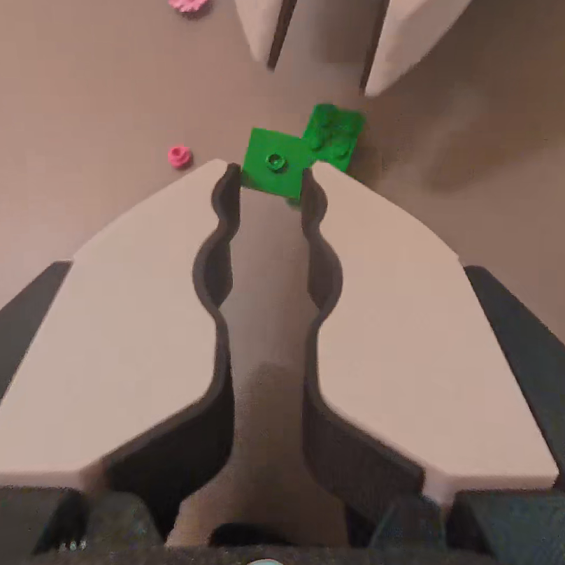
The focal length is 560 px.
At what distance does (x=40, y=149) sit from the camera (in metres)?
0.187

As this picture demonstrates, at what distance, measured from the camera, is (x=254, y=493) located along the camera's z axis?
162 mm

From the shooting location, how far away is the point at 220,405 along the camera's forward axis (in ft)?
0.249

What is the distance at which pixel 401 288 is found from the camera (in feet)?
0.299

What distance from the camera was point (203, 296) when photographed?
0.089 m

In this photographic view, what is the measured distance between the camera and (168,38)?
7.68 inches

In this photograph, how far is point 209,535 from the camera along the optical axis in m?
0.160
